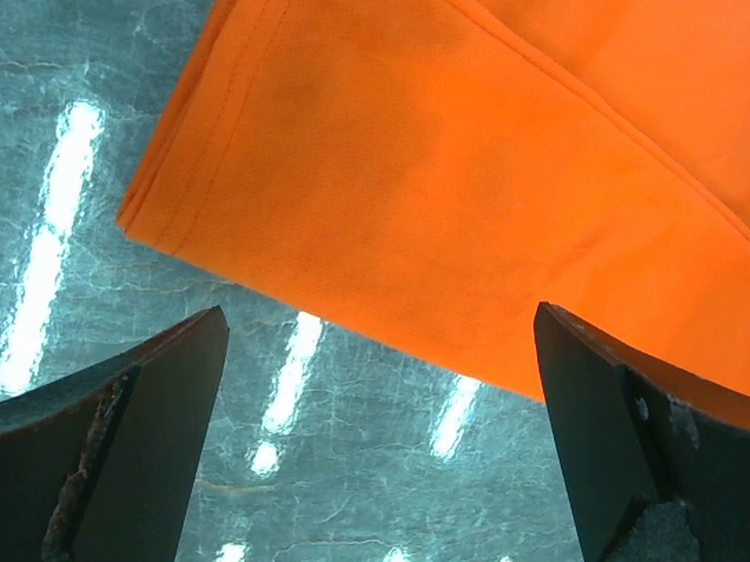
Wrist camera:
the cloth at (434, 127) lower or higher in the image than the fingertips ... higher
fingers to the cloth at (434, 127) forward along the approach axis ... 9 cm
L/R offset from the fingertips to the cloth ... 2 cm right
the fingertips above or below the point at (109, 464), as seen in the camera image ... above
